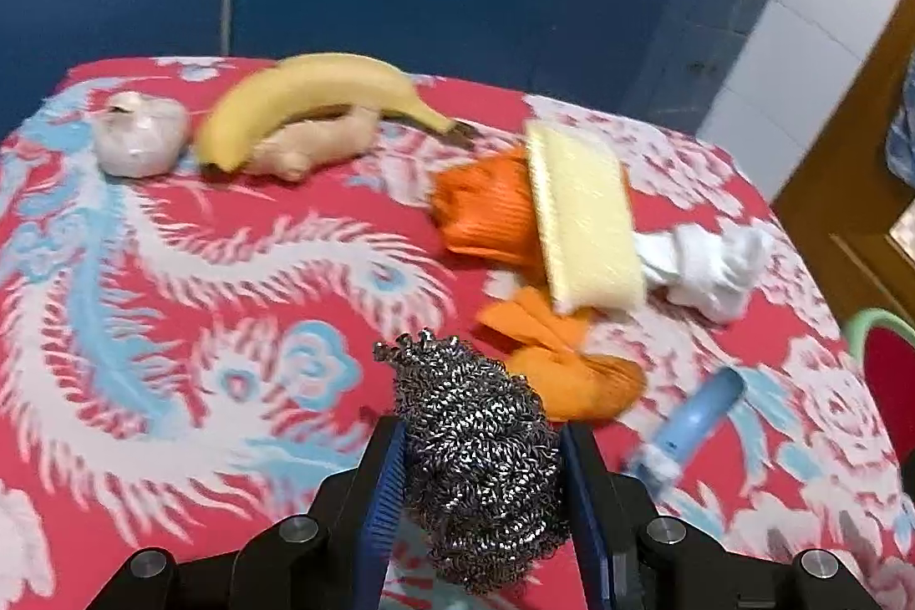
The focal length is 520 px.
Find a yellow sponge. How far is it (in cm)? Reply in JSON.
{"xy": [584, 221], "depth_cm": 21.8}
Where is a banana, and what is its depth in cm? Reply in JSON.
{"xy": [308, 95], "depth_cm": 26.8}
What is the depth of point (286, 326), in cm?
19.5
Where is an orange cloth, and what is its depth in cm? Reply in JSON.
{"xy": [484, 212], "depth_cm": 22.7}
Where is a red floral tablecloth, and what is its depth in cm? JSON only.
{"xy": [83, 312], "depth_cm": 16.7}
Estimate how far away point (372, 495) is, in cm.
8.8
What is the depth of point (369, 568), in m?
0.08
